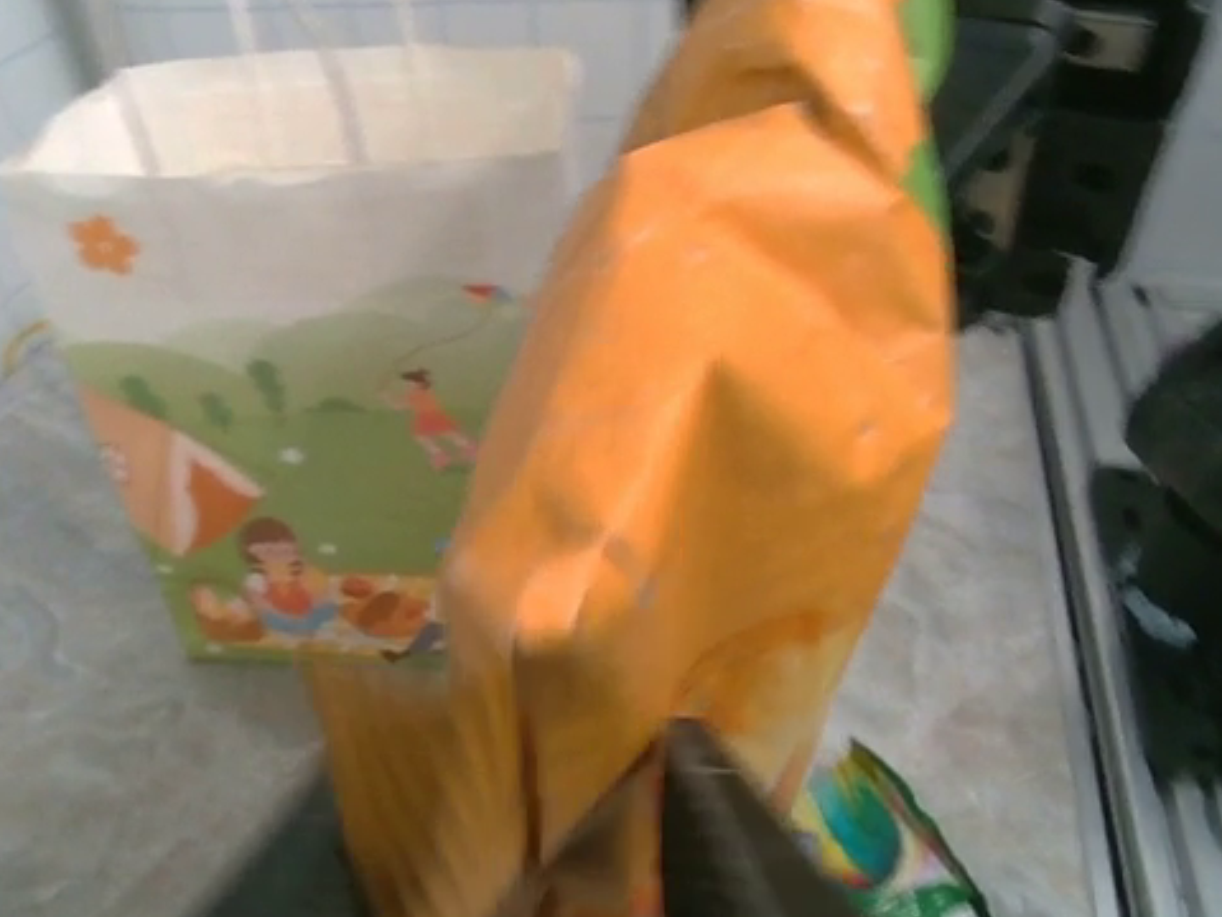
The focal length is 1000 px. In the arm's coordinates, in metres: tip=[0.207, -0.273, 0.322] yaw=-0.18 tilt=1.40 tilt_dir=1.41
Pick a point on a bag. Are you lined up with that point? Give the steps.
Bag: at (711, 444)
Where the gripper would land if it went straight down: (527, 774)
Gap right in the picture ≈ 0.019 m
Gap up in the picture ≈ 0.009 m
Picture right, in the arm's axes = (cos(yaw), sin(yaw)) = (cos(-0.18), sin(-0.18)) = (0.984, -0.179)
Picture up, in the arm's axes = (-sin(yaw), cos(yaw)) = (0.179, 0.984)
Move = gap right × picture right + gap up × picture up = 0.019 × (0.984, -0.179) + 0.009 × (0.179, 0.984) = (0.020, 0.005) m
Target = tip + move = (0.207, -0.273) + (0.020, 0.005) = (0.227, -0.268) m
Distance to move = √(0.020² + 0.005²) = 0.021 m
Lined up (within 0.02 m)? 0.021 ≥ 0.02, so no
